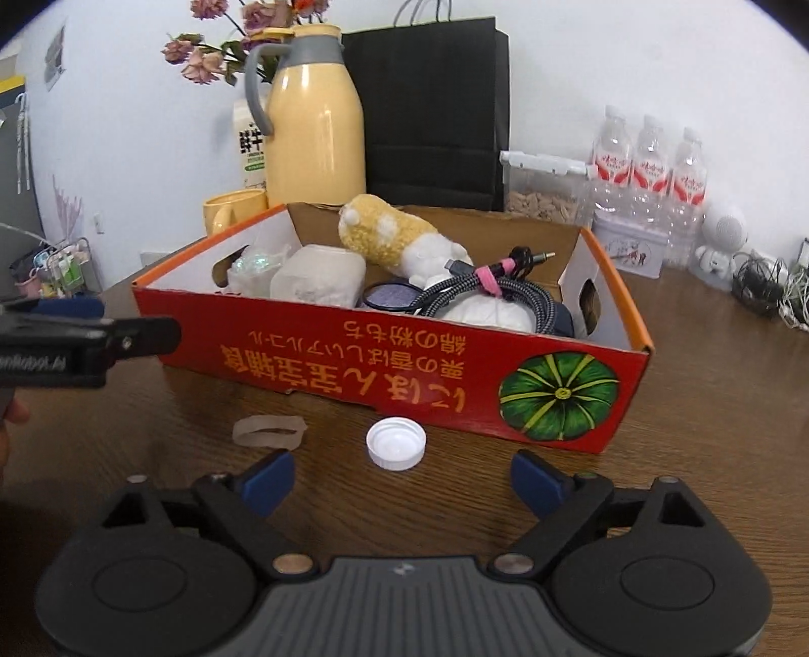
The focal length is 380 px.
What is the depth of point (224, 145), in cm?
71.3
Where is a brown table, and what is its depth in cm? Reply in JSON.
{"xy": [708, 455], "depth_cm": 17.8}
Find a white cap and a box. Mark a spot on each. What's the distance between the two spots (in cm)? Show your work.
White cap: pixel (396, 444), depth ~ 18.6 cm
Box: pixel (384, 354), depth ~ 18.4 cm
Difference in the image plane ~ 4.5 cm
Depth difference = 18.6 - 18.4 = 0.2 cm
Distance = sqrt(difference in the image plane**2 + depth difference**2) = sqrt(4.5**2 + 0.2**2) = 4.5 cm
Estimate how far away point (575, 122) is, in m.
0.45
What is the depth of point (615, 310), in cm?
19.7
